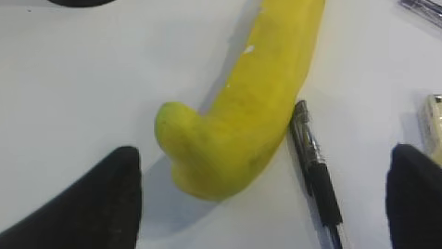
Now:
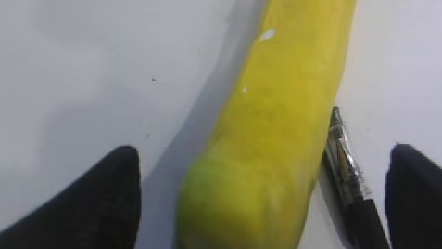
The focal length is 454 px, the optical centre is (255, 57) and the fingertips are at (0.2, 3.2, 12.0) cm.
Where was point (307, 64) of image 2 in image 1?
[273, 67]
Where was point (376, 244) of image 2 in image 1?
[326, 195]
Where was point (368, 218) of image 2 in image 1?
[321, 177]
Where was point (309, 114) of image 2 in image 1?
[270, 100]
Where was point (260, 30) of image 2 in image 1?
[245, 46]
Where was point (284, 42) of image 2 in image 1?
[260, 53]
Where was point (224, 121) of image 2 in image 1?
[212, 105]
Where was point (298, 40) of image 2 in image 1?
[269, 51]
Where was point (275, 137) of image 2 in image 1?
[242, 113]
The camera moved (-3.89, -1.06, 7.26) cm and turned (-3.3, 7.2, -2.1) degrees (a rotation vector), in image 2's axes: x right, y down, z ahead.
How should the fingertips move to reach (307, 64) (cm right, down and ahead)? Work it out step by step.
Match in image 1: (273, 67)
Lens distortion: small
Corrected for the turn = (273, 67) rotated by (3.3, -7.2, 2.1) degrees = (216, 40)
Disparity in x = 216 - 307 = -91 px
Pixels from centre = 216 - 255 = -39 px
Depth = (focal length · move right - pixels from centre · move ahead) / disparity = (454 · (-3.89) - (-39) · 7.26) / (-91) = (-1766.06 - (-283.14)) / (-91) = -1482.92 / (-91) = 16.3 cm
Right of the camera = (x - centre x) · depth / focal length = (307 - 255) · 16.3 / 454 = 1.9 cm
Down from the camera = (y - centre y) · depth / focal length = (64 - 57) · 16.3 / 454 = 0.3 cm
Offset = (right, down, depth) - fingertips = (1.9, 0.3, 16.3) - (0.2, 3.2, 12.0) = (1.7, -2.9, 4.3) cm
Between the fingers? no
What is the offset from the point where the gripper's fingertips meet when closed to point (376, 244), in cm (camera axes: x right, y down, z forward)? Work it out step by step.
Match in image 1: (326, 195)
Lens distortion: small
Corrected for the turn = (326, 195) rotated by (3.3, -7.2, 2.1) degrees = (263, 167)
Disparity in x = 263 - 376 = -113 px
Pixels from centre = 263 - 255 = 8 px
Depth = (focal length · move right - pixels from centre · move ahead) / disparity = (454 · (-3.89) - 8 · 7.26) / (-113) = (-1766.06 - 58.08) / (-113) = -1824.14 / (-113) = 16.1 cm
Right of the camera = (x - centre x) · depth / focal length = (376 - 255) · 16.1 / 454 = 4.3 cm
Down from the camera = (y - centre y) · depth / focal length = (244 - 57) · 16.1 / 454 = 6.6 cm
Offset = (right, down, depth) - fingertips = (4.3, 6.6, 16.1) - (0.2, 3.2, 12.0) = (4.1, 3.4, 4.1) cm
Between the fingers? no
